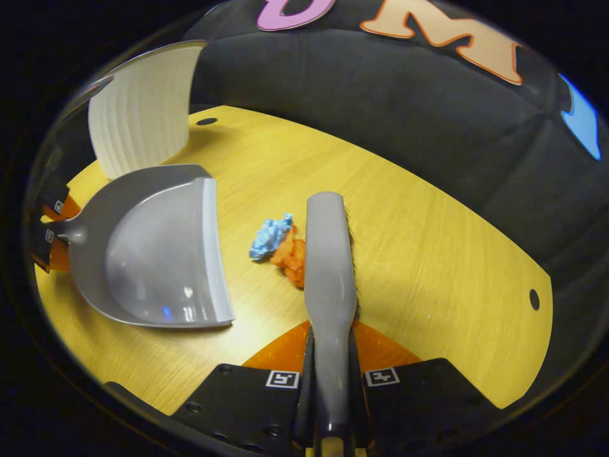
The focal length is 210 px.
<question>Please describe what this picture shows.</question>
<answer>A fisheye view shows a gripper holding a grey-handled brush over a yellow wooden table, with crumpled blue and orange pieces and a grey dustpan held by another gripper at the left.</answer>
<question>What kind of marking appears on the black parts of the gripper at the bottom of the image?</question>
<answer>Square black-and-white fiducial markers</answer>
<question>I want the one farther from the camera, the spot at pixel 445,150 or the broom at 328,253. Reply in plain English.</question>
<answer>Of the spot at pixel 445,150 and the broom at 328,253, the camera is farther from the spot at pixel 445,150.</answer>
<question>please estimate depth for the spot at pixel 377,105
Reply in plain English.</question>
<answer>In camera coordinates, the spot at pixel 377,105 has a depth of 34.1 cm.</answer>
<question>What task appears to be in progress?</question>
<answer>Sweeping crumpled scraps into a dustpan</answer>
